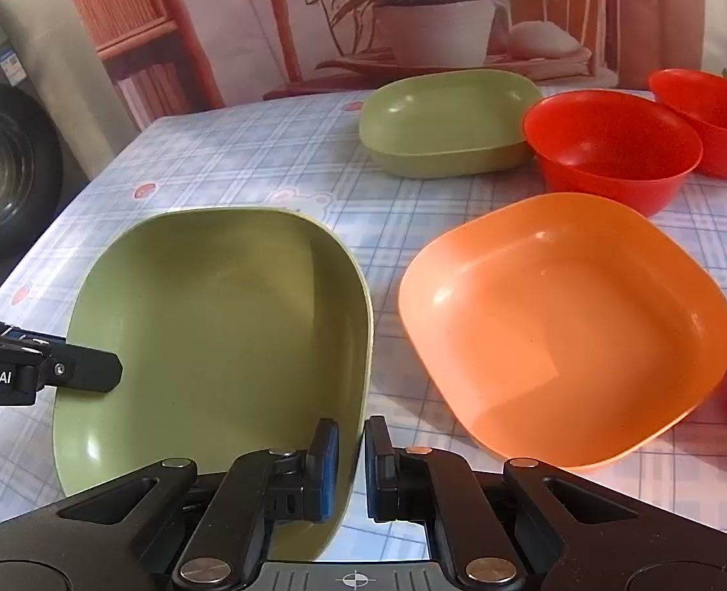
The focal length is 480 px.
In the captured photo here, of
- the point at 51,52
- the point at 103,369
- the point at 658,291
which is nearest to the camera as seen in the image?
the point at 103,369

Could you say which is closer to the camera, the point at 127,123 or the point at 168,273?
the point at 168,273

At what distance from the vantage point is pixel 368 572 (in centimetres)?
5.7

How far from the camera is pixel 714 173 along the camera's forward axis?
274mm

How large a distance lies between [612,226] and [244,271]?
187mm

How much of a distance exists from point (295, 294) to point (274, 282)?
0.010 metres

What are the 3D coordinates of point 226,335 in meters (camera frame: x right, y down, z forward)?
(-0.054, 0.016, 0.188)

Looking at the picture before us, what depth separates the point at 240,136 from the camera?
0.471m

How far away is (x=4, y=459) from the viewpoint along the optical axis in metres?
0.254

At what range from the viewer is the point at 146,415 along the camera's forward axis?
181 millimetres

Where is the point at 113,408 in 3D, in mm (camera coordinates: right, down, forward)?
(-102, 46, 179)

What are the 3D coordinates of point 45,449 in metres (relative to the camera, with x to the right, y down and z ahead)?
(-0.204, 0.097, 0.255)

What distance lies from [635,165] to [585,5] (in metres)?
0.287

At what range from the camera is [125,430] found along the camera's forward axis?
0.583 ft

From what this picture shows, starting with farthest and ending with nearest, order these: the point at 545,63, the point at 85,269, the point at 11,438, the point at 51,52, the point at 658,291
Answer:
the point at 51,52 > the point at 545,63 > the point at 85,269 > the point at 11,438 > the point at 658,291

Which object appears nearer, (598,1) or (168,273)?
(168,273)

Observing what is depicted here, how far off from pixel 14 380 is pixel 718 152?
390mm

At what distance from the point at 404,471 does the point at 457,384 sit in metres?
0.125

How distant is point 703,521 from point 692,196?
8.60 inches

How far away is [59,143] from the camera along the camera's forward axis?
4.007 ft

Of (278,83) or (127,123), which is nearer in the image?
(278,83)

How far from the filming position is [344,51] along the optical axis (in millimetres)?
562

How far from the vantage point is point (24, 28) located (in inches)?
40.24
